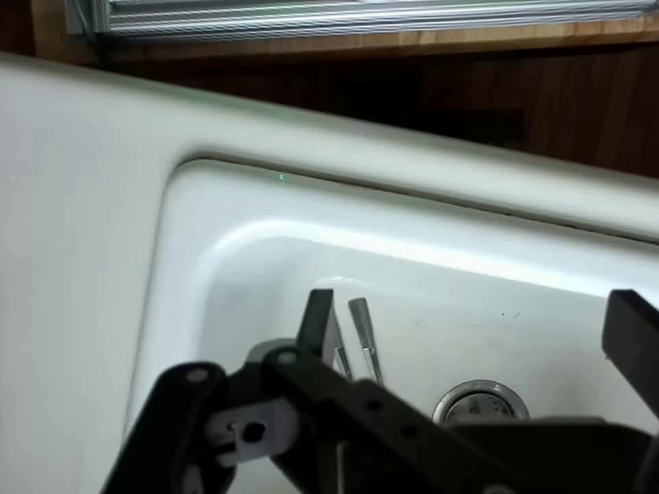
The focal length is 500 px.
(1) Find the depth of the spot at pixel x=409, y=344. Give it in cm. Reply in plain English.
Solution: I'd estimate 56 centimetres.
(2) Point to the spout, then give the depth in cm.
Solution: I don't see any spout in this image.
(3) Find the drain. Give the pixel, then the depth in cm.
Solution: x=482, y=405, 57 centimetres
(4) Guess how far the spot at pixel x=529, y=327 is from the lens. Give it in cm. Reply in plain English.
Solution: About 54 centimetres.
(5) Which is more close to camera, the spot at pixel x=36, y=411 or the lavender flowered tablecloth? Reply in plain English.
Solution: I can't spot any lavender flowered tablecloth.
